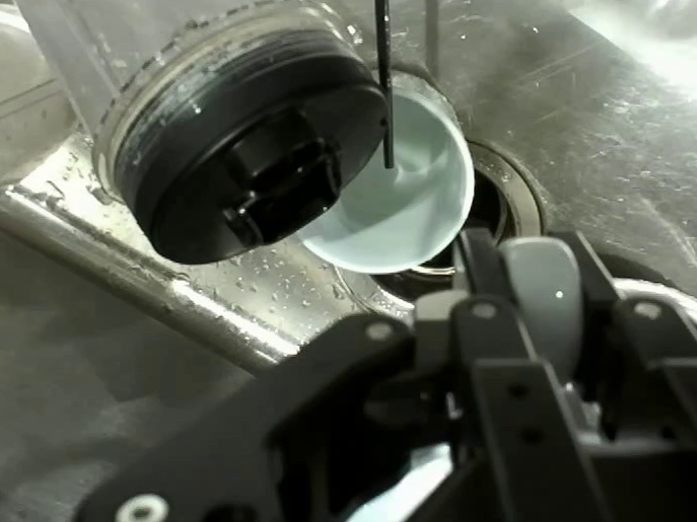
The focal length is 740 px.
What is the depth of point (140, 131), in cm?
22.9
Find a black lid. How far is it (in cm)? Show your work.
Position in the image: (236, 169)
Edges: (140, 225), (372, 75)
Apparent span = √((372 - 140)² + (225 - 75)²) = 276 px
Real span ≈ 9.0 cm
Distance from the camera = focal length · real span / apparent span = 740 · 9.0 / 276 = 24.1 cm
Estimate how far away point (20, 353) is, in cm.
35.2
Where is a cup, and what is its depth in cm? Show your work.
Position in the image: (394, 220)
Edges: (355, 271), (451, 109)
Apparent span = √((451 - 355)² + (271 - 109)²) = 188 px
Real span ≈ 8.6 cm
Distance from the camera = focal length · real span / apparent span = 740 · 8.6 / 188 = 33.9 cm
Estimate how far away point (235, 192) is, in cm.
23.8
